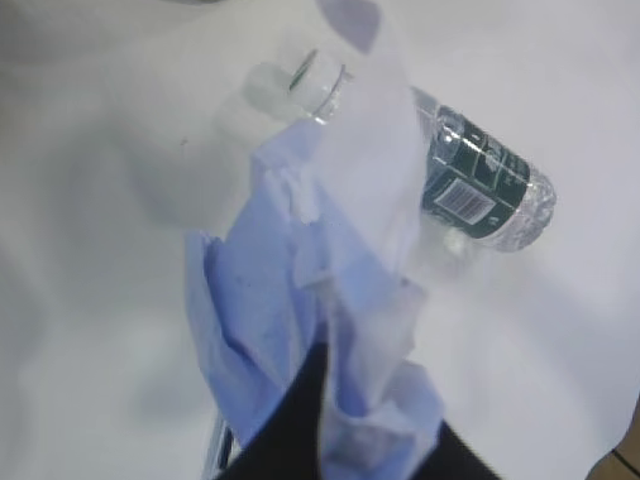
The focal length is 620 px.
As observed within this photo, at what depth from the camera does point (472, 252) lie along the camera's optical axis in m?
0.414

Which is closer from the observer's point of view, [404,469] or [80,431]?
[404,469]

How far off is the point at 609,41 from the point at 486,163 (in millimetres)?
279

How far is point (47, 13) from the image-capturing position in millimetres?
314

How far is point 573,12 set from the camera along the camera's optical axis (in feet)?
1.699

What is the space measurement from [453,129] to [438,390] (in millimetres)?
158

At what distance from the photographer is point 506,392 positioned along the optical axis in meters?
0.404

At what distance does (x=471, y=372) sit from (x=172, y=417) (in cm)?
18.9

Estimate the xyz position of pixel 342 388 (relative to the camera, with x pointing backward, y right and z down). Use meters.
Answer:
(-0.099, 0.004, 0.023)

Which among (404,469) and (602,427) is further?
(602,427)

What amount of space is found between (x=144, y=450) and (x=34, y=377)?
5.9cm

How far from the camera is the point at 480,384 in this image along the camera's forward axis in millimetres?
395

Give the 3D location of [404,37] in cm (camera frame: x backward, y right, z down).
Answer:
(-42.3, 5.8, -13.9)

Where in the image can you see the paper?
[304,284]

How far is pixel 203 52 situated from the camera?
34.9 centimetres

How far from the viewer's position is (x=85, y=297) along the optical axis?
0.296 m

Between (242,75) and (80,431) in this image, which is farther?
(242,75)

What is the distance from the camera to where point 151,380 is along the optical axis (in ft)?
0.992
